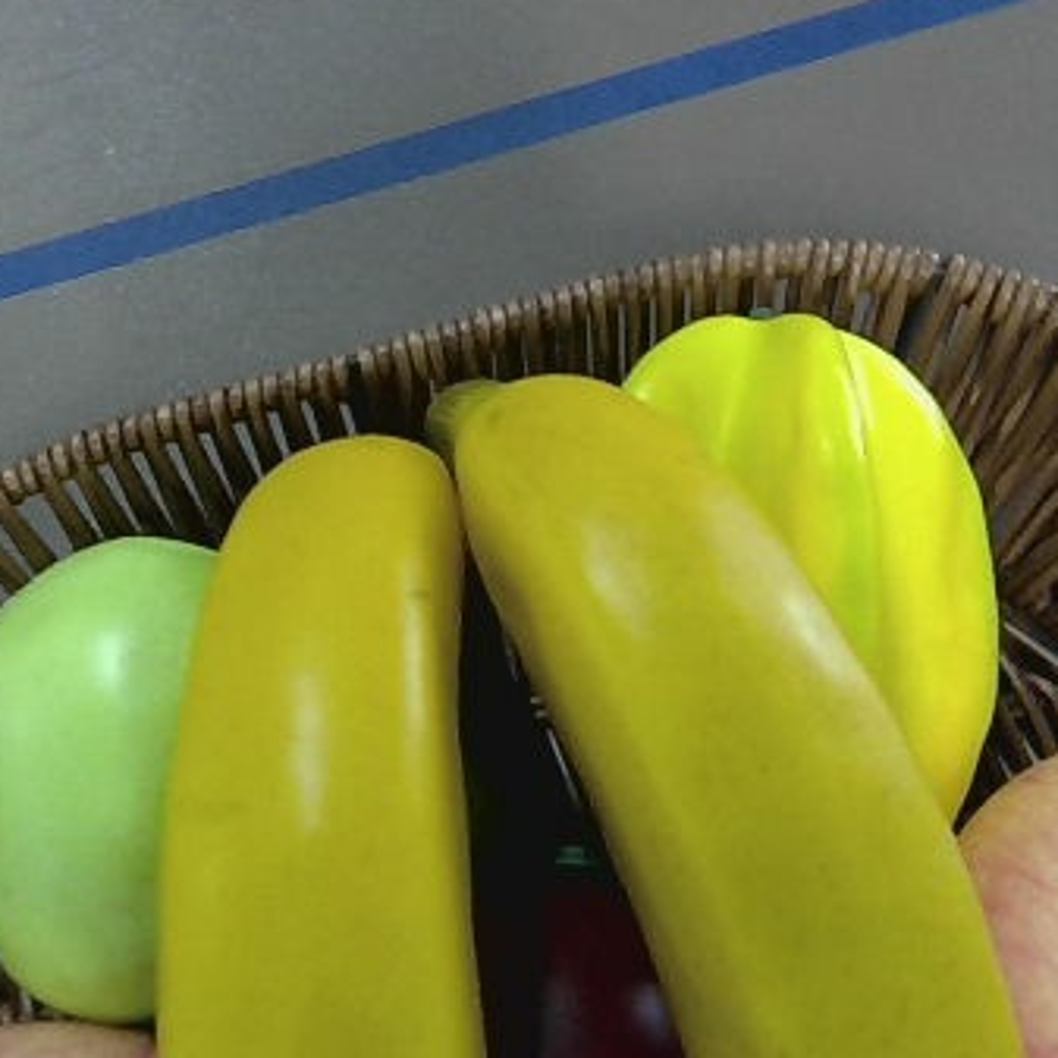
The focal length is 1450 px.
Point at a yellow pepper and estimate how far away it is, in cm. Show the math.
Pixel: (824, 425)
Endpoints: (723, 318), (997, 682)
Span in the image = √((997 - 723)² + (682 - 318)²) = 456 px
Actual span ≈ 7.3 cm
Depth = focal length · actual span / span in the image = 1450 · 7.3 / 456 = 23.2 cm
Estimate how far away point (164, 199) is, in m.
0.312
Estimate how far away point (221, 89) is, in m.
0.317
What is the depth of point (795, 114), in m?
0.311
